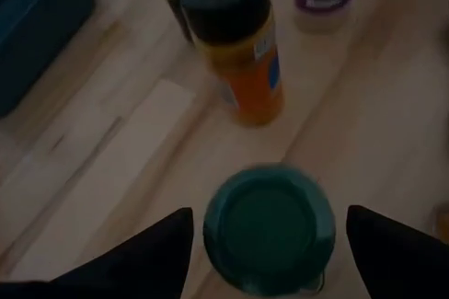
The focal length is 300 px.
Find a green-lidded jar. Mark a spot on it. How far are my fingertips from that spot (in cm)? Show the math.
Where the fingertips would meet: at (270, 220), depth: about 11.0 cm
Green-lidded jar: at (268, 229), depth: about 9.9 cm
Ahead = object depth - fingertip depth = 9.9 - 11.0 = -1.1 cm
Right of the fingertips: about -0.2 cm
Down from the fingertips: about 0.1 cm
Total distance = sqrt(ahead^2 + right^2 + down^2) = sqrt((-1.1)^2 + (-0.2)^2 + 0.1^2) = 1.1 cm
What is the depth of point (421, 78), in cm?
22.1
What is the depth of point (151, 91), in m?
0.269
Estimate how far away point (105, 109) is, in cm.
27.2
